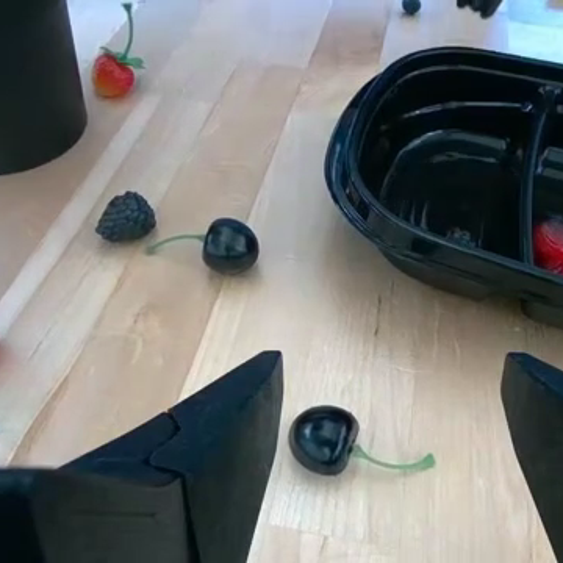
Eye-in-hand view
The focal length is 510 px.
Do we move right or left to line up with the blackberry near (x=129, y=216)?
From what I can see, left.
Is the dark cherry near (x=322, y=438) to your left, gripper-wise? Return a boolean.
true
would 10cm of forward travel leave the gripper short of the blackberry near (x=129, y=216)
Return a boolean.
true
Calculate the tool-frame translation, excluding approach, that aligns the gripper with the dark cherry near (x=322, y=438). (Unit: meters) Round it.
It's 0.02m to the left and 0.06m down in the gripper's frame.
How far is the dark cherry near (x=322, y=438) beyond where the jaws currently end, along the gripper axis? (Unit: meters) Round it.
Roughly 0.05m ahead of the tips.
